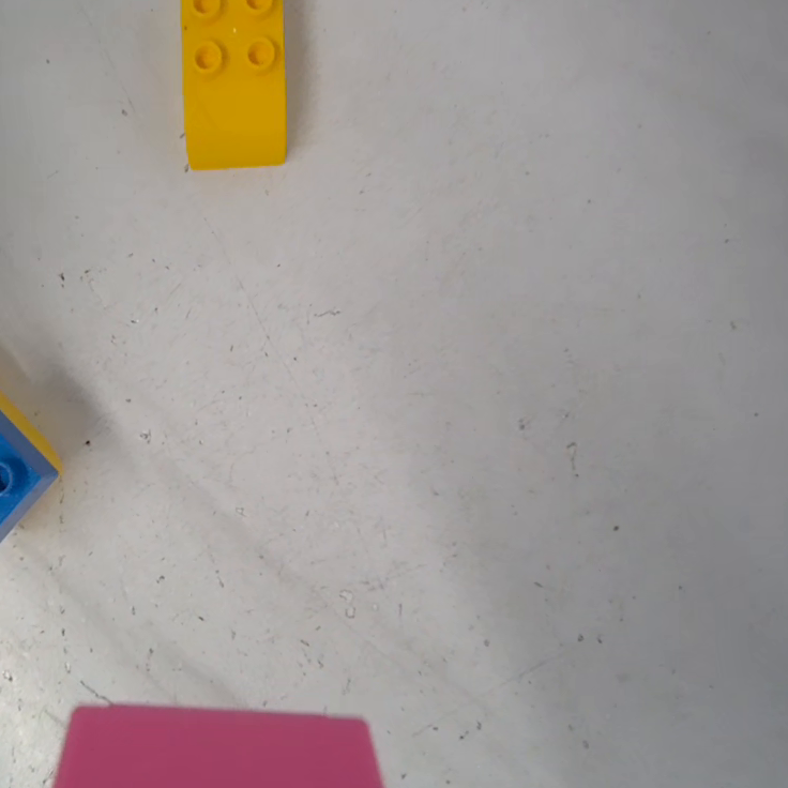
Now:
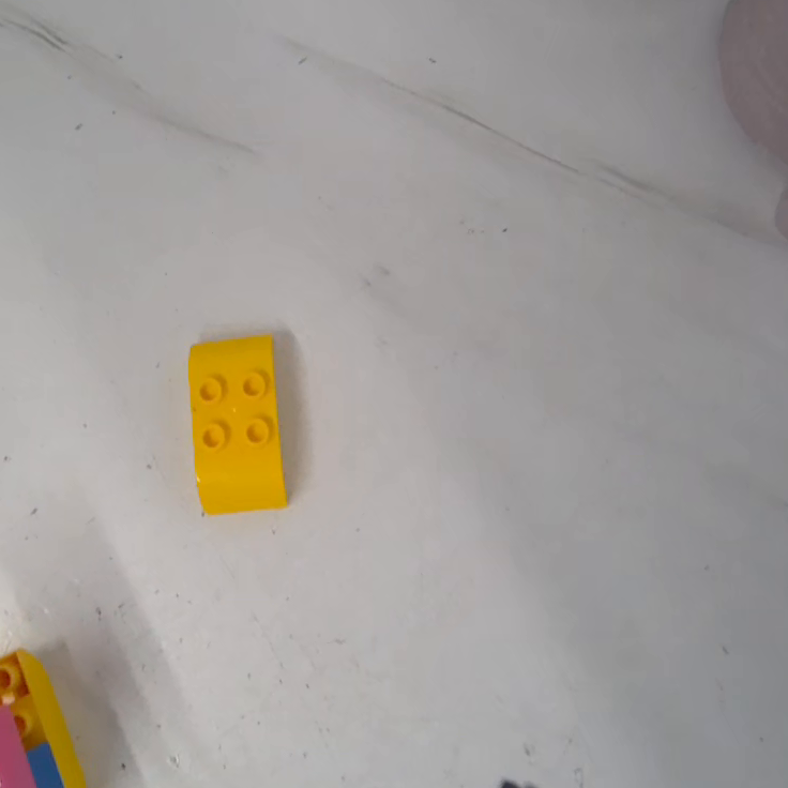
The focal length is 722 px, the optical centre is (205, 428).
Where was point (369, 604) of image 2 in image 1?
[368, 273]
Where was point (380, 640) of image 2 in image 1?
[377, 312]
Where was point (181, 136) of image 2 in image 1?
out of view
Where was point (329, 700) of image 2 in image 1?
[318, 374]
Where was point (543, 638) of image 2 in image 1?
[550, 312]
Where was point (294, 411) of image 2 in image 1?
[297, 54]
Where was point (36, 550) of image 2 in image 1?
out of view
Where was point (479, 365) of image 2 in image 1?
[510, 10]
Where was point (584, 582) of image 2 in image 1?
[599, 255]
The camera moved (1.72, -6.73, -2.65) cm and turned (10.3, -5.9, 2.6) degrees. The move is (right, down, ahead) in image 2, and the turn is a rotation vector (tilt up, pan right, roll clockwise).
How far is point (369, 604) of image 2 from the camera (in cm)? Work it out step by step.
Same point in image 1: (368, 273)
Lens distortion: small, but non-square pixels can throw off triangulation
Estimated depth ≈ 26.1 cm
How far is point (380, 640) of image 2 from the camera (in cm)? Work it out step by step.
Same point in image 1: (377, 312)
Lens distortion: small, but non-square pixels can throw off triangulation
Estimated depth ≈ 25.8 cm
